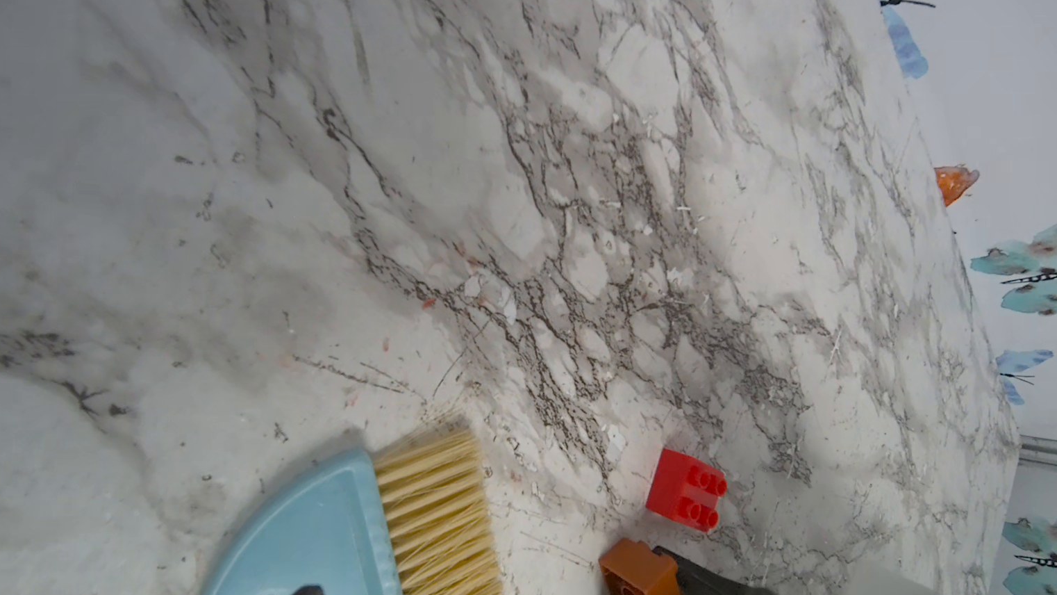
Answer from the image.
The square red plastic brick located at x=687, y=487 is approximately 3.5 centimetres in width.
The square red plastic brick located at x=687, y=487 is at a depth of 23.7 centimetres.
